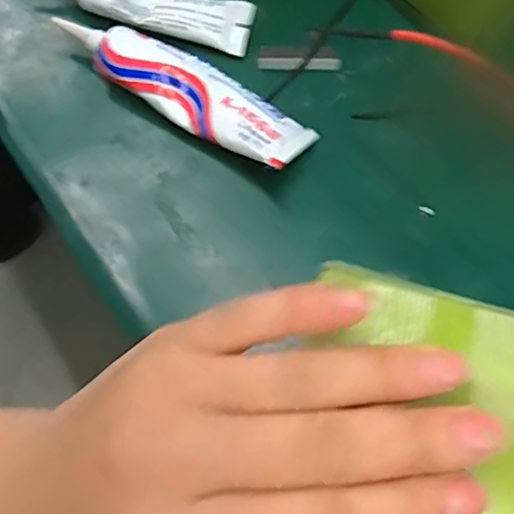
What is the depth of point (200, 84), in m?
0.34
